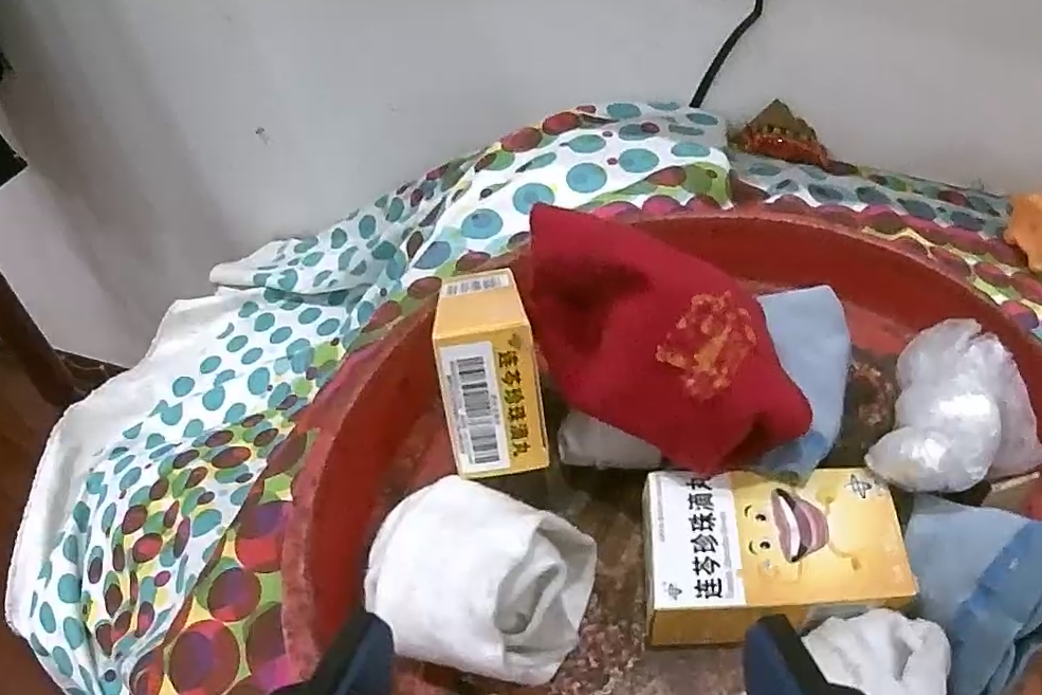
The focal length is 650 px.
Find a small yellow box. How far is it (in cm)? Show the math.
Pixel: (489, 378)
Opposite edges: (438, 383), (536, 366)
Apparent span = sqrt((536 - 438)^2 + (383 - 366)^2) = 99 px
Physical span: about 3.1 cm
Distance = focal length * physical span / apparent span = 650 * 3.1 / 99 = 20.4 cm
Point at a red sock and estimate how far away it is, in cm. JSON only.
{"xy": [663, 346], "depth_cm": 18.7}
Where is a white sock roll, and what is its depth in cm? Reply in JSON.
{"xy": [483, 579], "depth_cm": 17.2}
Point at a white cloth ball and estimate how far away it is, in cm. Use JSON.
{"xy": [875, 669], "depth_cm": 16.6}
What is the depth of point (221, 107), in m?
0.567
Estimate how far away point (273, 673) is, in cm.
21.2
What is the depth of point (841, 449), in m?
0.256
